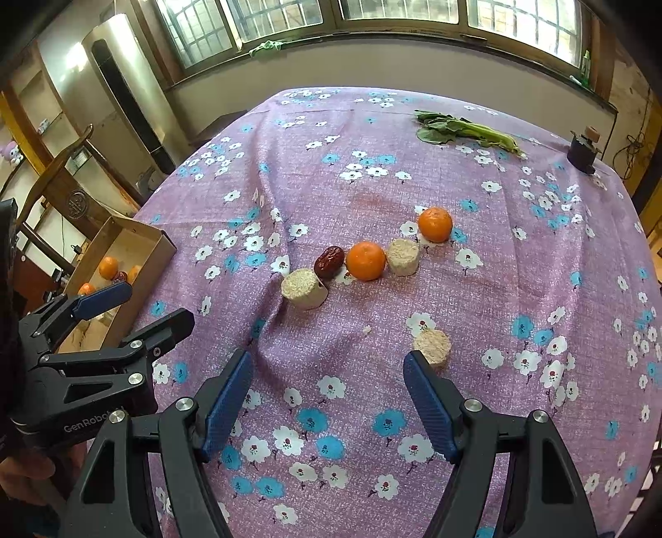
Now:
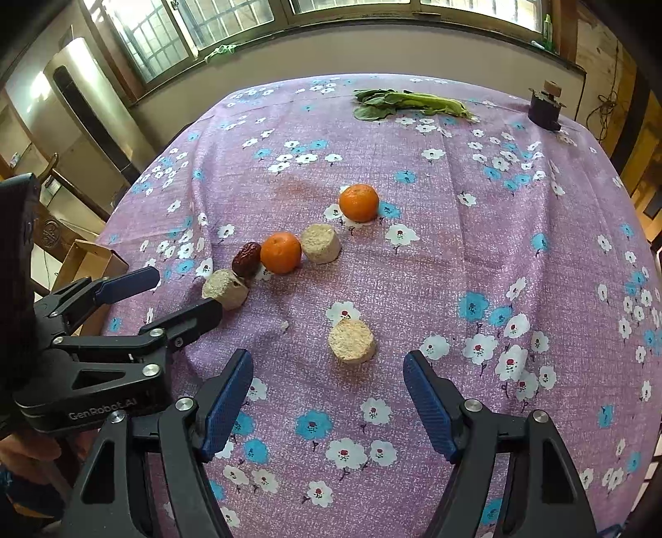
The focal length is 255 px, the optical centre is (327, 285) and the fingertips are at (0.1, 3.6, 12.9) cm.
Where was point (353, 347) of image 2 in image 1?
[435, 353]
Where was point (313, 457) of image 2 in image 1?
[385, 453]
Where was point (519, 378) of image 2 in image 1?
[558, 386]
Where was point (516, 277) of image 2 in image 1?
[556, 306]
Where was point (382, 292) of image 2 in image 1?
[454, 308]
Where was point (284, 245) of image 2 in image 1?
[374, 255]
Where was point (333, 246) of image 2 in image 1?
[415, 262]
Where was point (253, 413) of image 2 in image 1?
[328, 410]
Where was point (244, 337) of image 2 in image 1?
[326, 337]
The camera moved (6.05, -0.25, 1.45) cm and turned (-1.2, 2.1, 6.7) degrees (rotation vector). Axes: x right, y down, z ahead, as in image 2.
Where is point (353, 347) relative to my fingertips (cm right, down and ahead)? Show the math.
Same point in image 1: (435, 353)
Lens distortion: too large to triangulate
Estimated depth ≈ 15.8 cm
Right of the camera = (x - centre x) * depth / focal length = (353 - 327) * 15.8 / 255 = 1.6 cm
Down from the camera = (y - centre y) * depth / focal length = (347 - 285) * 15.8 / 255 = 3.8 cm
Offset = (right, down, depth) - fingertips = (1.6, 3.8, 15.8) - (0.1, 3.6, 12.9) = (1.5, 0.2, 2.9) cm
Between the fingers? no
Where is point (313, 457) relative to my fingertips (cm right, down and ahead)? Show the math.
Same point in image 1: (385, 453)
Lens distortion: too large to triangulate
Estimated depth ≈ 14.3 cm
Right of the camera ≈ -0.9 cm
Down from the camera ≈ 11.6 cm
Offset = (right, down, depth) - fingertips = (-0.9, 11.6, 14.3) - (0.1, 3.6, 12.9) = (-1.0, 8.0, 1.4) cm
Between the fingers? no
